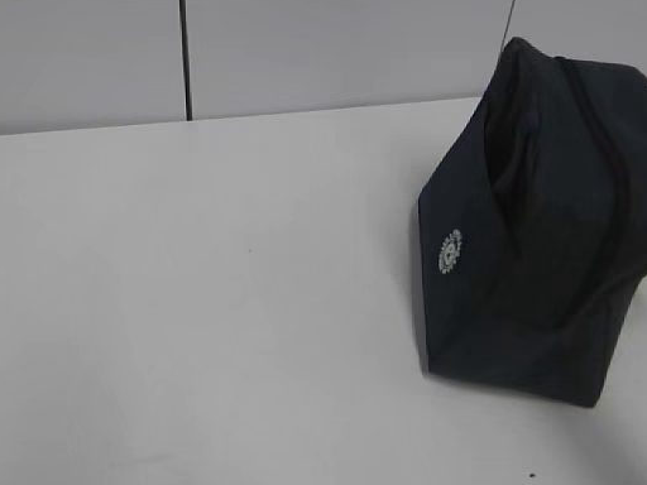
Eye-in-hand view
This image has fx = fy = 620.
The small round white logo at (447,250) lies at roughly 43.3 cm from the camera.
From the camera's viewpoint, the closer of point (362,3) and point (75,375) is point (75,375).
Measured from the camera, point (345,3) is 56.4 cm away.
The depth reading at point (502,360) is 40.6 cm.
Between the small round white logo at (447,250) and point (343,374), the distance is 11.2 cm.
